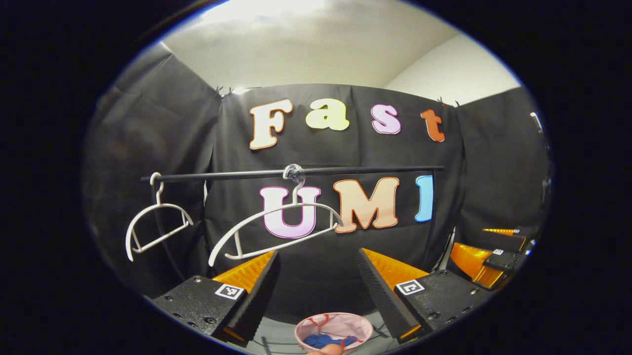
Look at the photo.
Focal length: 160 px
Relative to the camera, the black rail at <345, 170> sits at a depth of 34.1 cm.
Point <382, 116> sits 81.9 cm from the camera.
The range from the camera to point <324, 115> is 82.1 cm.
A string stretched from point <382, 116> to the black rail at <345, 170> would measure 71.3 cm.
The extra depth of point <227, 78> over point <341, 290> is 15.5 cm.
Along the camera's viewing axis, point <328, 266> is 69.4 cm out.
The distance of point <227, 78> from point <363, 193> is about 132.2 cm.
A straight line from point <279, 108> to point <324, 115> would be 27.8 cm long.
